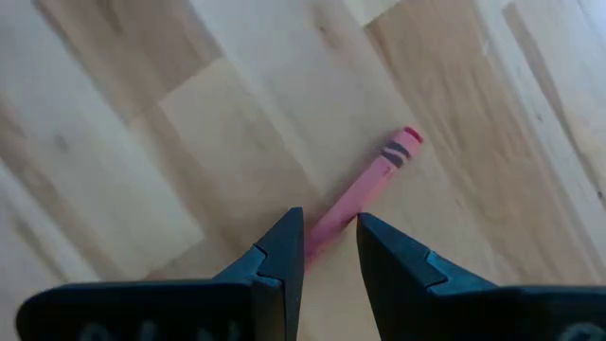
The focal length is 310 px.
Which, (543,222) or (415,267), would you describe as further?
(543,222)

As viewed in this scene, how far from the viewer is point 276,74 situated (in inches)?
4.22

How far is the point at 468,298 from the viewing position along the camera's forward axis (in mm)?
47

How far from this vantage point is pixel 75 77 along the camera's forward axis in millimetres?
106

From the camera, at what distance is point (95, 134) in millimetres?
109

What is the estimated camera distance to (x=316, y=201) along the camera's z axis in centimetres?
11.4

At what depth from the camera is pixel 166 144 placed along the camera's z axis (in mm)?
110

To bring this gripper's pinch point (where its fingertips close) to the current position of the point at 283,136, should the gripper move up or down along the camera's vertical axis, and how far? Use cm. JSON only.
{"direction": "up", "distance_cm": 3.0}

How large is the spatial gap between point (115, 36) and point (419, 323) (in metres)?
0.124

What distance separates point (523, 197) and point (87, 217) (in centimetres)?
16.3

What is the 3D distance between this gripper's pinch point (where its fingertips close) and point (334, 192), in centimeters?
1.1

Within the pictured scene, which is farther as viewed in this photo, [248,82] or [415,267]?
[248,82]

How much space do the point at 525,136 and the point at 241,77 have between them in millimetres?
105

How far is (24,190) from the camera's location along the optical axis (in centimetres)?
11.1

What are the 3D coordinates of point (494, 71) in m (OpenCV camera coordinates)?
(0.066, -0.035, 0.109)

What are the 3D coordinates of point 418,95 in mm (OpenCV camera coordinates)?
(39, -27, 109)

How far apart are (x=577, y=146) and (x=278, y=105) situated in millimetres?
111

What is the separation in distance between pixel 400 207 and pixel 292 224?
4.6 centimetres

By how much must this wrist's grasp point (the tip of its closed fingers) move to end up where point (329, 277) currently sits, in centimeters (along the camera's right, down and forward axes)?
(-0.2, 2.3, 0.9)

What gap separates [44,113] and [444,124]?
142 mm

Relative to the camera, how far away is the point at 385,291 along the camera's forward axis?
7.9 cm

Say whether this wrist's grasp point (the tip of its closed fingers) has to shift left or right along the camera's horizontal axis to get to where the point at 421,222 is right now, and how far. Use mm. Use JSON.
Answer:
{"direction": "right", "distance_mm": 32}

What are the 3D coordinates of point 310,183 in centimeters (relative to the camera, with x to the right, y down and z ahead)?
(0.0, 0.5, 11.3)

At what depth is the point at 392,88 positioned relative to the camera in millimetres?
109

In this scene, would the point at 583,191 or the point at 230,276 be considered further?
the point at 583,191
